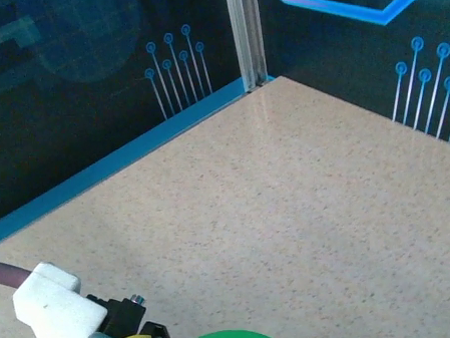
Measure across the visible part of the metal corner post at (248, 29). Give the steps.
Actual size ~ 5.1 cm
Edge pixels: (234, 32), (261, 28)
Size in pixels = sqrt((261 - 234)**2 + (32 - 28)**2) = 27 px
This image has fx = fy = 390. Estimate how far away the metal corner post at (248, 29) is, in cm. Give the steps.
Depth = focal length * actual size / size in pixels = 390 * 5.1 / 27 = 73.7 cm
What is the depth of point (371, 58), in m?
0.582
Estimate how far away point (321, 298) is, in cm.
42.7
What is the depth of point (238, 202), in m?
0.552
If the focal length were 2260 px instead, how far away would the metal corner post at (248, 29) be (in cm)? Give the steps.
Depth = focal length * actual size / size in pixels = 2260 * 5.1 / 27 = 426.9 cm
